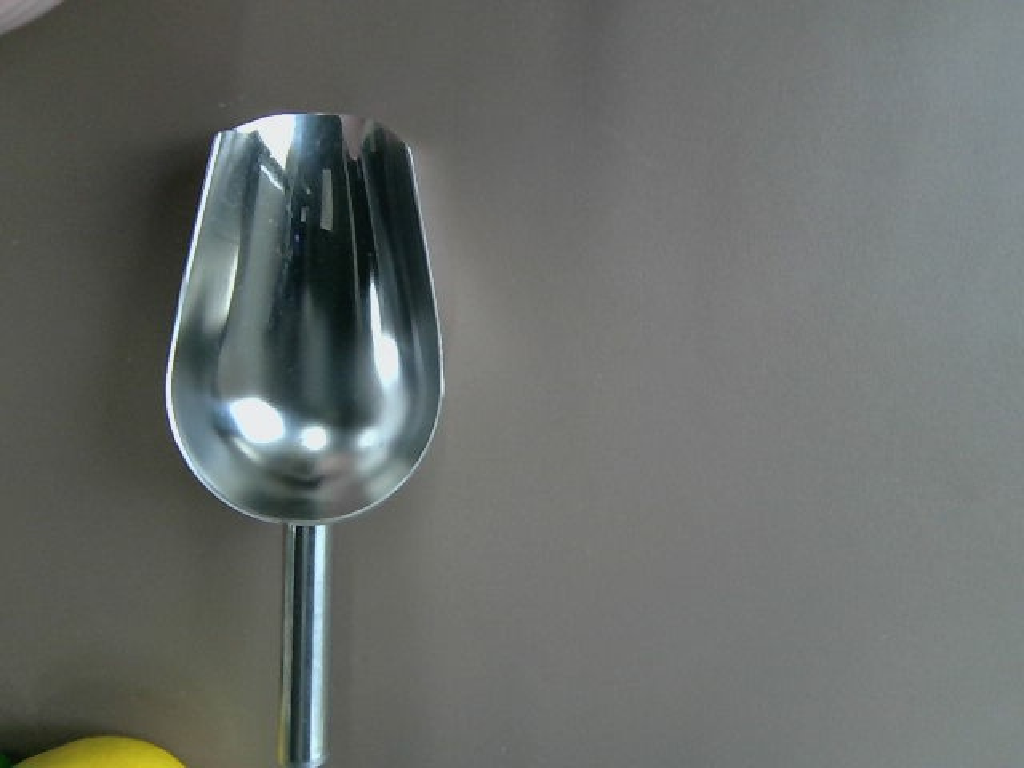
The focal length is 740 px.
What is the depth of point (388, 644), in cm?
32.9
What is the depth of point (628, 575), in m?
0.321
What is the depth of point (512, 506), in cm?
31.4
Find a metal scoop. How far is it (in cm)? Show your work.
Location: (304, 368)
Opposite edges: (170, 416), (419, 459)
Apparent size = √((419 - 170)² + (459 - 416)²) = 253 px
Real size ≈ 8.9 cm
Distance from the camera = focal length · real size / apparent size = 740 · 8.9 / 253 = 26.0 cm
